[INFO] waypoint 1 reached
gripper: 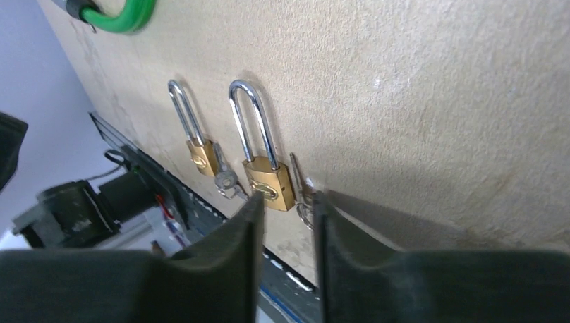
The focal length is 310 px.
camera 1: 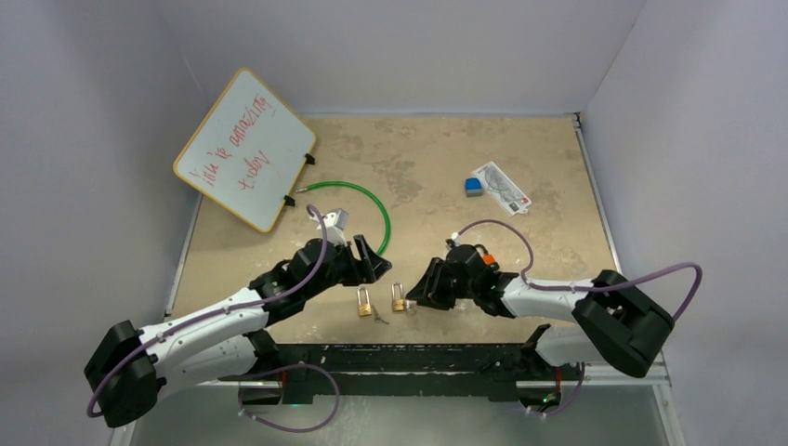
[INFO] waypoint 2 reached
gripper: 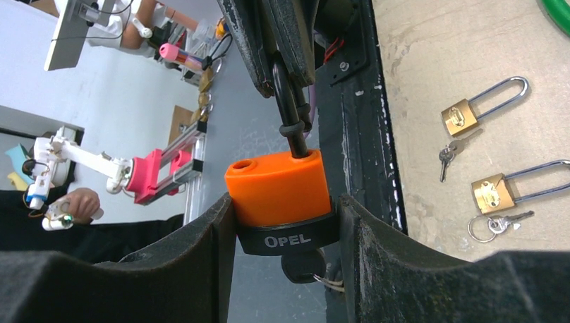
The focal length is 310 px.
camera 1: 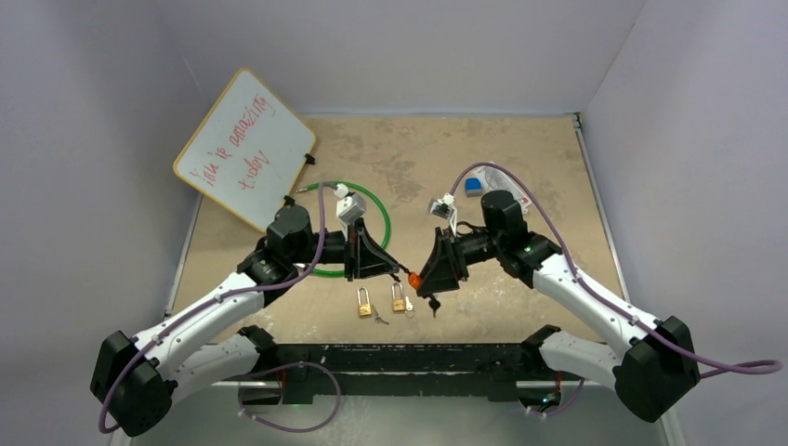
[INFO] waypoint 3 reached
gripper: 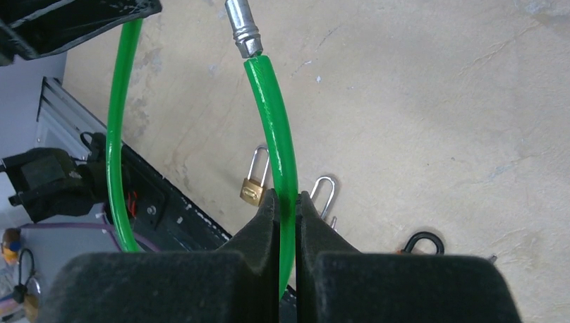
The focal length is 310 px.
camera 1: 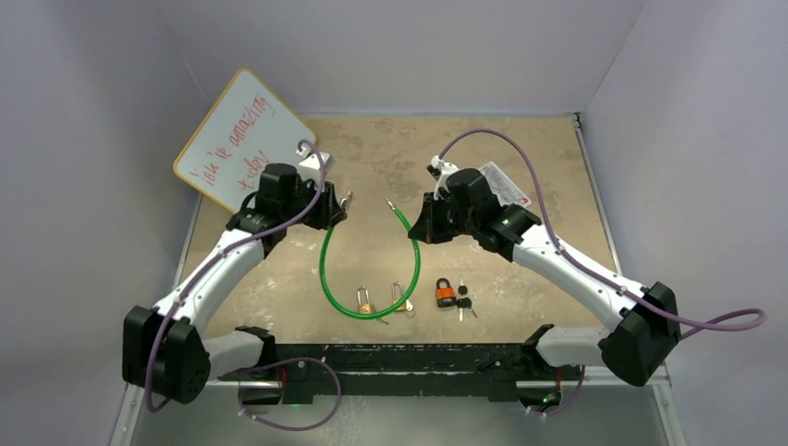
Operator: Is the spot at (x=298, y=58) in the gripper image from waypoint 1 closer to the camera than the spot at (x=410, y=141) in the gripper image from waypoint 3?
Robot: yes
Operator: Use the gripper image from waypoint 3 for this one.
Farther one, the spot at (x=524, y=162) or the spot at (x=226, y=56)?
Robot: the spot at (x=226, y=56)
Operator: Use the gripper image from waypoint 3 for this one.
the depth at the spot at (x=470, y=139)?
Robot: 0.260 metres
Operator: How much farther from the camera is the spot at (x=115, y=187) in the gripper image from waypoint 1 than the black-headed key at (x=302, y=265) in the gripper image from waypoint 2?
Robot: 0.269 metres
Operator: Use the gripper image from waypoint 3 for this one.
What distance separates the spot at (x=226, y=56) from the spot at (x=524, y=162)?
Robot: 0.331 metres
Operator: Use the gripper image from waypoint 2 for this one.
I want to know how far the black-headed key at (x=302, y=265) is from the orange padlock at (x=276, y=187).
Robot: 0.041 metres
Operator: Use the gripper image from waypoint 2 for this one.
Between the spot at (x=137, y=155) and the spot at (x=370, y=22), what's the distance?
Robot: 2.536 metres
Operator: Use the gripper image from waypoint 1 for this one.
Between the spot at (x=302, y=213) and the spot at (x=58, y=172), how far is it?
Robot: 0.649 metres
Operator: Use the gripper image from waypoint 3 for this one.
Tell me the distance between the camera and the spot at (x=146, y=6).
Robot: 0.191 metres
